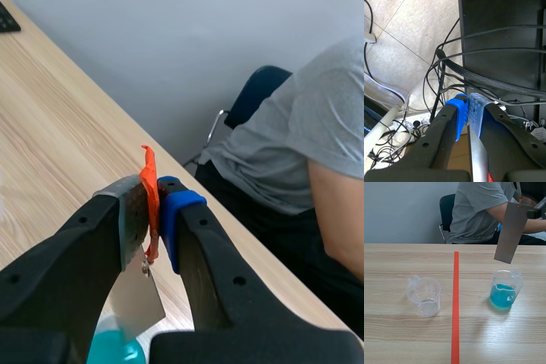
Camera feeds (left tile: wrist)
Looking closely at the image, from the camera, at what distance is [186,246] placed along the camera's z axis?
0.093m

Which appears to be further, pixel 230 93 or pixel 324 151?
pixel 230 93

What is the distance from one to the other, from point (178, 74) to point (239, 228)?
1.907 feet

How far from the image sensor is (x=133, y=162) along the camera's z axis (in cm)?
56.5

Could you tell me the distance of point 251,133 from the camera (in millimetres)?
809

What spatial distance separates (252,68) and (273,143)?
0.337m

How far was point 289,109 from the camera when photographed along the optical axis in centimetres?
70.7

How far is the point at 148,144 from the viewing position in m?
0.609

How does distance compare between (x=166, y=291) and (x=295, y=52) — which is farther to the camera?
(x=295, y=52)

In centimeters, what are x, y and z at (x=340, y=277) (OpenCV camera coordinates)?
(40.6, 24.3, 75.4)

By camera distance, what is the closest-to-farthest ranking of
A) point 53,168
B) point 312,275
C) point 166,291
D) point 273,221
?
point 166,291
point 53,168
point 312,275
point 273,221

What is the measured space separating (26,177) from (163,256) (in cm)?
25.0

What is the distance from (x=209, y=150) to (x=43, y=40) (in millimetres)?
521

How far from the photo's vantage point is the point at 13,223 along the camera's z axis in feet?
1.364

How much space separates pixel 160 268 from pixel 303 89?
19.57 inches

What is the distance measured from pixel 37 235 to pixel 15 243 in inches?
1.11

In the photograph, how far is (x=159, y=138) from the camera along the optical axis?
1160 mm

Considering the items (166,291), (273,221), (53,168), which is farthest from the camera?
(273,221)

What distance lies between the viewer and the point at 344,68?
0.567 meters

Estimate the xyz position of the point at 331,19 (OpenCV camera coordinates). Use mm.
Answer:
(425, -462, 835)

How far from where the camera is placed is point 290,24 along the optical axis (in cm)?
83.9

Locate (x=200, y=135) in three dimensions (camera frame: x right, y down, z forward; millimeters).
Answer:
(72, -179, 1162)

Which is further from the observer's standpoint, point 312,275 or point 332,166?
point 312,275
